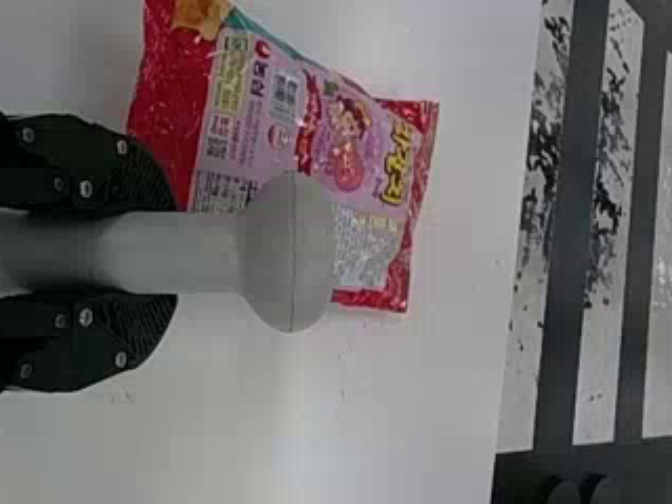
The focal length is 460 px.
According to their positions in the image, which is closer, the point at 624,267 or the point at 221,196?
the point at 221,196

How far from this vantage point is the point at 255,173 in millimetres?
263

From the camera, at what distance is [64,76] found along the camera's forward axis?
0.25 meters

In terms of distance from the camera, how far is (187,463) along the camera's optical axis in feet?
0.96

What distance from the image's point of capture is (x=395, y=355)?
399 millimetres

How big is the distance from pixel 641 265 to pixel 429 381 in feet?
8.56

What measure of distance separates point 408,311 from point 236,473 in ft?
0.63

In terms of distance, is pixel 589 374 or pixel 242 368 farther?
pixel 589 374

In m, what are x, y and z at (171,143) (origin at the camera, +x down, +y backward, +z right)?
(-0.060, -0.248, -0.091)

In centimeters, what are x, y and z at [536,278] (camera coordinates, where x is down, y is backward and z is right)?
(10.8, -190.2, 82.3)

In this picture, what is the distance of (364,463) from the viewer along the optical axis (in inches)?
14.89

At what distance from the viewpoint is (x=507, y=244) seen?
497 millimetres

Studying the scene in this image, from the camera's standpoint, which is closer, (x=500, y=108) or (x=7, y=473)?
(x=7, y=473)

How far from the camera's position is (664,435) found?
2.68 m

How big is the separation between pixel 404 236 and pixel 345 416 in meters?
0.15

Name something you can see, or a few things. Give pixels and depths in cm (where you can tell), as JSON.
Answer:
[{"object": "scanner", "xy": [288, 253]}, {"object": "pink bag", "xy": [341, 158], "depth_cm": 30.2}]

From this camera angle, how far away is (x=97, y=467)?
260 millimetres

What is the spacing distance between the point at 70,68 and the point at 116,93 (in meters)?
0.03
